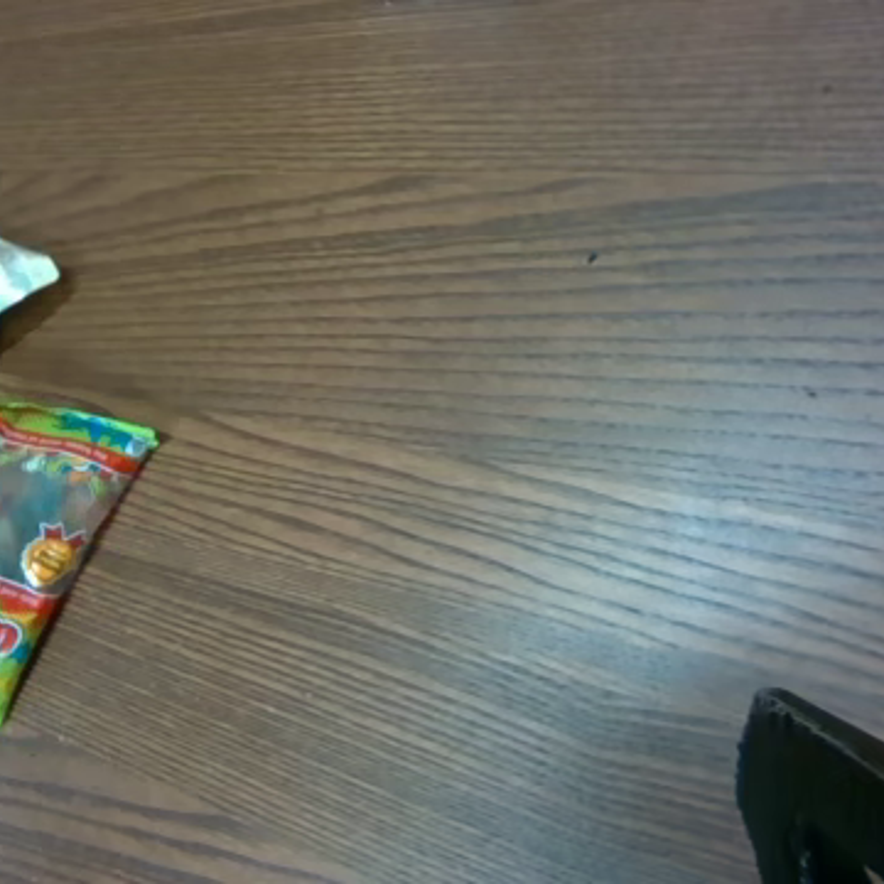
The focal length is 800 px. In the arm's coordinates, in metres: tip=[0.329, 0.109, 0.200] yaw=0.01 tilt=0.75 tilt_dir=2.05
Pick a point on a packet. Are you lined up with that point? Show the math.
Packet: at (15, 470)
Going straight down, the gripper lands at: (575, 658)
Gap right in the image ≈ -0.241 m
Gap up in the image ≈ 0.078 m
Image right, in the arm's axes = (cos(yaw), sin(yaw)) = (cos(0.01), sin(0.01)) = (1.000, 0.010)
Image up, in the arm's axes = (-sin(yaw), cos(yaw)) = (-0.010, 1.000)
Move = gap right × image right + gap up × image up = -0.241 × (1.000, 0.010) + 0.078 × (-0.010, 1.000) = (-0.242, 0.076) m
Goal = tip + move = (0.329, 0.109) + (-0.242, 0.076) = (0.087, 0.185) m
Length of the move = √((-0.242)² + 0.076²) = 0.254 m
Lined up (within 0.02 m)? 0.254 ≥ 0.02, so no
